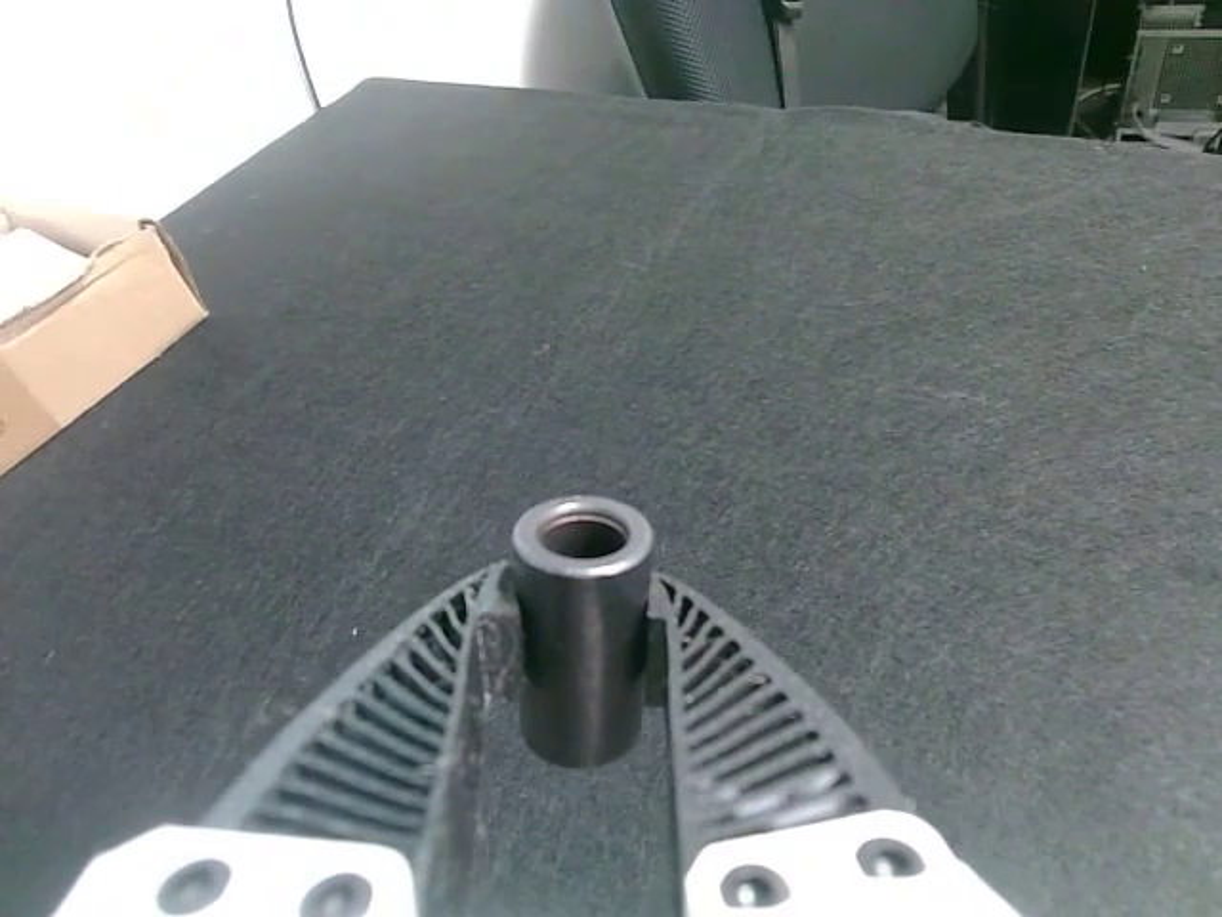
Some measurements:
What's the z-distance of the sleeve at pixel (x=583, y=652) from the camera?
0.12 m
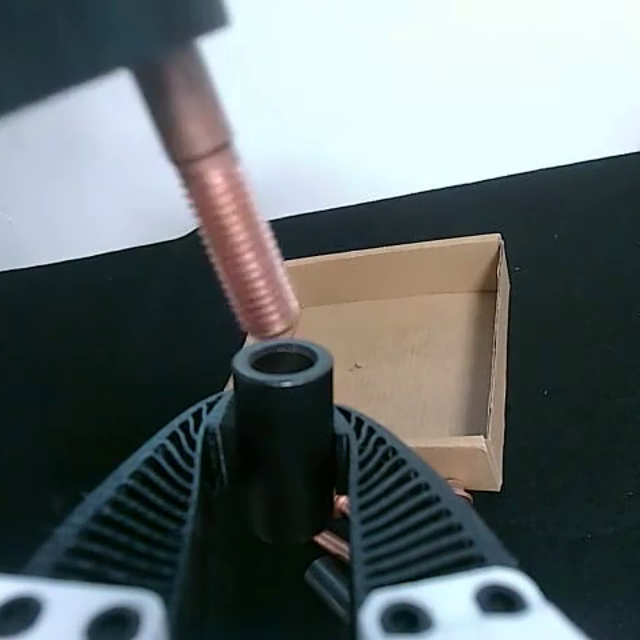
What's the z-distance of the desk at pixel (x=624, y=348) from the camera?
0.33 m
